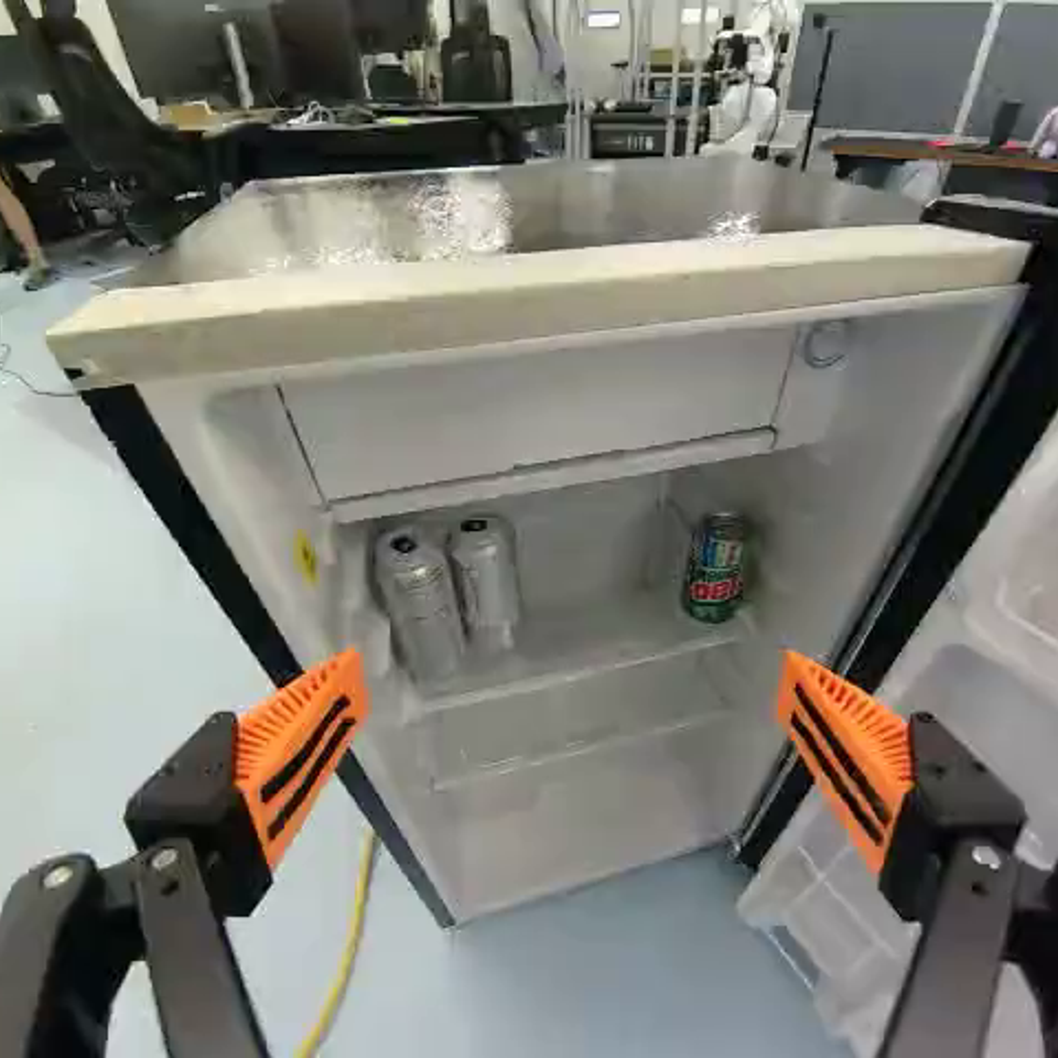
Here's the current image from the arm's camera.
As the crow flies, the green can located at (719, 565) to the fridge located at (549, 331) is 35.5 cm.
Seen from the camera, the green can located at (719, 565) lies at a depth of 52.4 cm.
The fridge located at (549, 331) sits 22.5 cm from the camera.
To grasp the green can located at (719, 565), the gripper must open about 6.1 cm.
